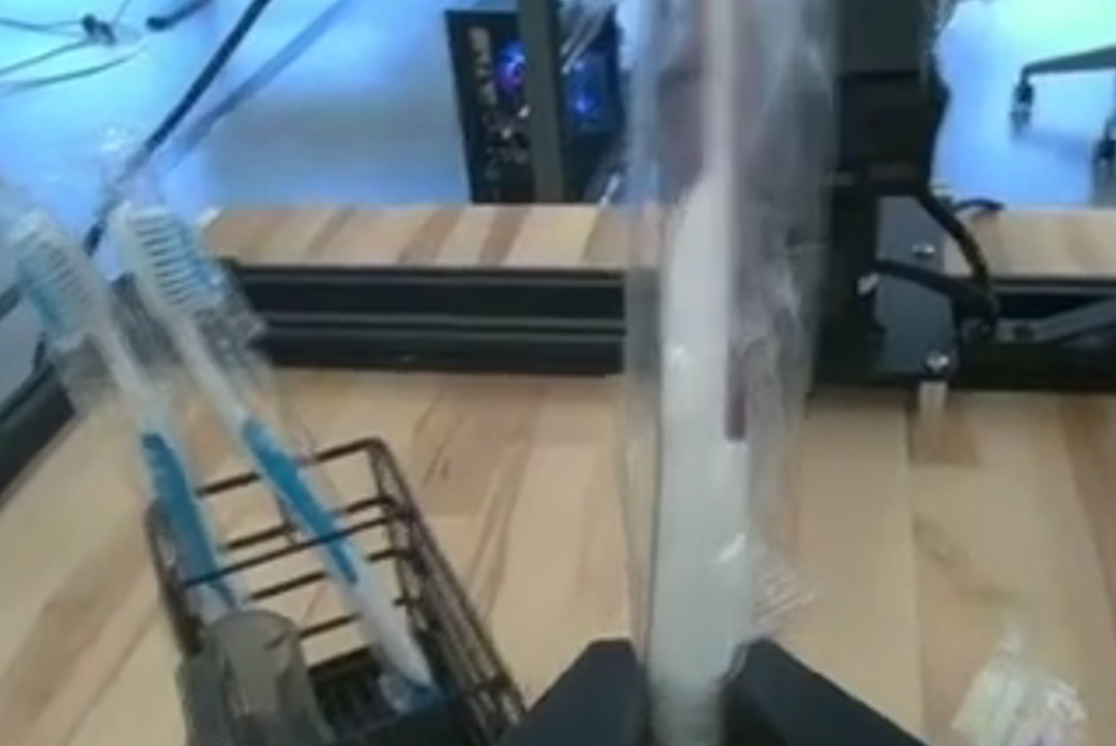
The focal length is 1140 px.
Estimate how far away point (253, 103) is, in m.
3.211
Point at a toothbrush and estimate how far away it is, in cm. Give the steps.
Location: (61, 285)
Endpoints: (25, 209), (225, 610)
Size in pixels = √((225 - 25)² + (610 - 209)²) = 448 px
Real size ≈ 11.5 cm
Distance = focal length · real size / size in pixels = 1140 · 11.5 / 448 = 29.3 cm
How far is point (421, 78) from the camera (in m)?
3.245
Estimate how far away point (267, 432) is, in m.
0.317
